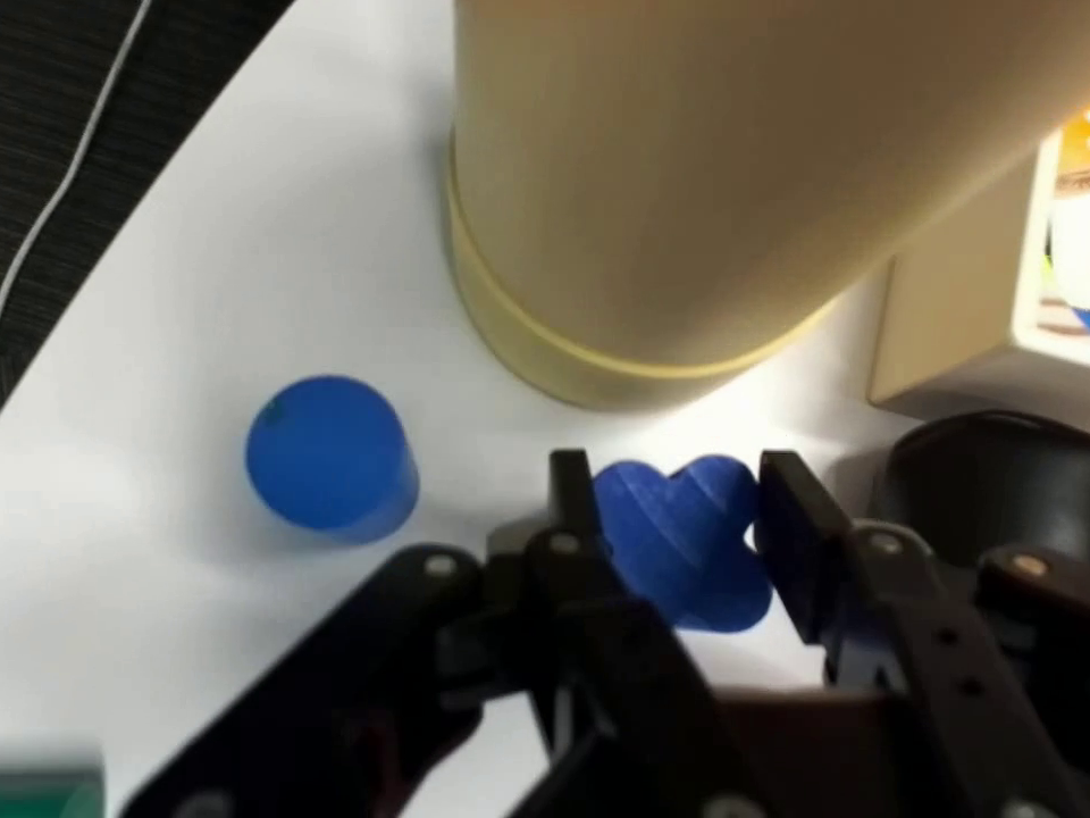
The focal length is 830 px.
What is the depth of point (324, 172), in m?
0.23
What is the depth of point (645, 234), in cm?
12.0
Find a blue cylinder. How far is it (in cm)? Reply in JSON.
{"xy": [320, 455], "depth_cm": 14.8}
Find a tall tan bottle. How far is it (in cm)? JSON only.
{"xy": [627, 228], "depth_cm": 12.0}
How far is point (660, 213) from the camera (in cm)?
11.2
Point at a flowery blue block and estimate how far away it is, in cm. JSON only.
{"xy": [684, 557], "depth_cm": 16.9}
